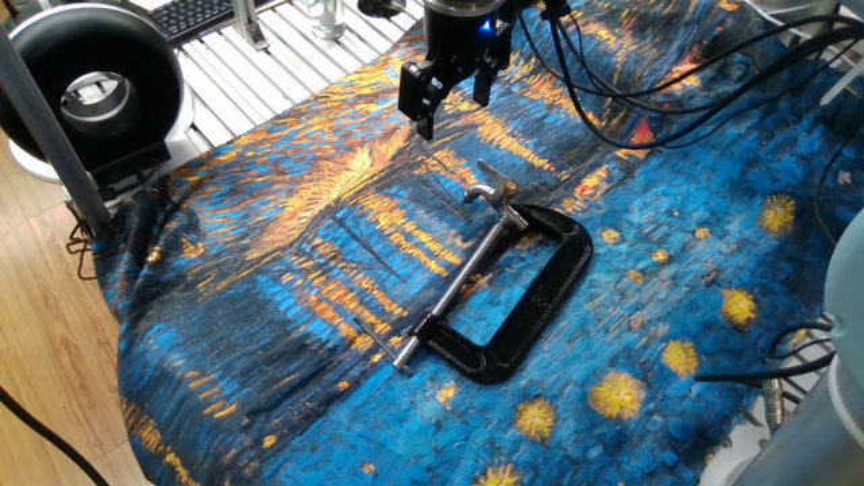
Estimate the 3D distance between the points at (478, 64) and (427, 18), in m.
0.080
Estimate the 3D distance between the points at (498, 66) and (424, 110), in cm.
11.7
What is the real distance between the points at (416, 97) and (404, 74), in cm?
2.7
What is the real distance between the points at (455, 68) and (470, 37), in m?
0.047
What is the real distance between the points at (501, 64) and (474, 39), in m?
0.108
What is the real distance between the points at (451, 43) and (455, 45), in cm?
0.4
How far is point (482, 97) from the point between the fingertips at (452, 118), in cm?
4.6
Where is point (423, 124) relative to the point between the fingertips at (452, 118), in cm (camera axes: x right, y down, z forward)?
-3.5, 1.6, -4.3
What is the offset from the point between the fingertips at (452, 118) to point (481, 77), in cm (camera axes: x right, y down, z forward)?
3.4, -4.7, -0.8
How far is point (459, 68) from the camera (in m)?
0.668
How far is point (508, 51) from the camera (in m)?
0.722
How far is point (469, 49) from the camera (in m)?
0.637
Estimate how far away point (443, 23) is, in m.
0.620
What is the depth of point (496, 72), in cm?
73.2
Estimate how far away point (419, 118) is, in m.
0.707
